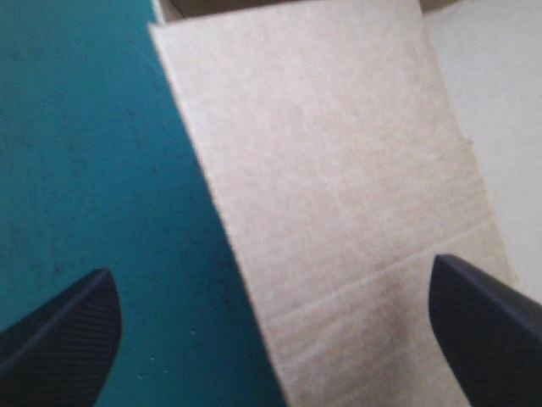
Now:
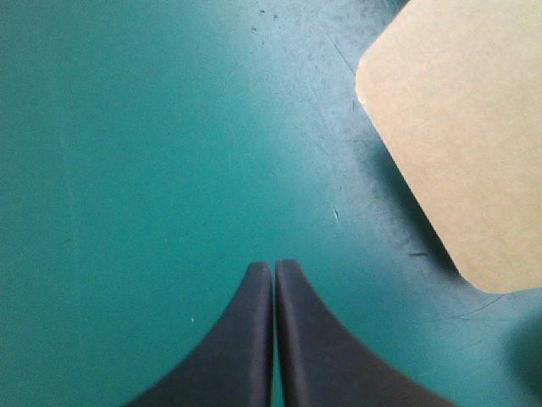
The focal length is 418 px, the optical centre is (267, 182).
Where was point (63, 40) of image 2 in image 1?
out of view
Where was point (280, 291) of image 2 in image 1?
on the gripper
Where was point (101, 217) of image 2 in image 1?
out of view
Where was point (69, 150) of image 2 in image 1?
out of view
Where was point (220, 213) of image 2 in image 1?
out of view
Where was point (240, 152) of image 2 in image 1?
out of view
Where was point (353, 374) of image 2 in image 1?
on the gripper
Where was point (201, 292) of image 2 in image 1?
out of view
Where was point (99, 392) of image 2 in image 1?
out of view
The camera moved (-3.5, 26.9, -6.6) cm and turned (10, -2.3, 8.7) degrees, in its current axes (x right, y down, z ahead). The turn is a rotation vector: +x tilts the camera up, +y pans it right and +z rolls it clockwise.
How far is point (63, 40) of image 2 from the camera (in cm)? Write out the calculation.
Same point in image 1: out of view, so can't triangulate
Estimated depth ≈ 32.9 cm
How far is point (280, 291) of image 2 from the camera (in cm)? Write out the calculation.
Same point in image 1: it moves with the camera, so can't triangulate
Estimated depth ≈ 9.8 cm
